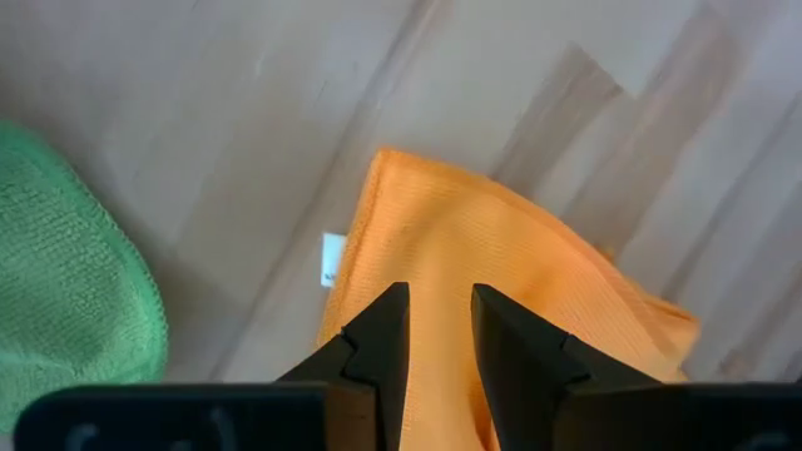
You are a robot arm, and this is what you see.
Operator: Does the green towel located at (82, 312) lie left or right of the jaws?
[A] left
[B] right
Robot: [A]
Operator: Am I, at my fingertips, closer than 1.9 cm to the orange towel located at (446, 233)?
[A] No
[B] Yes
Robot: [A]
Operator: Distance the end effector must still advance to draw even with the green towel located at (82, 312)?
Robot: 0.8 cm
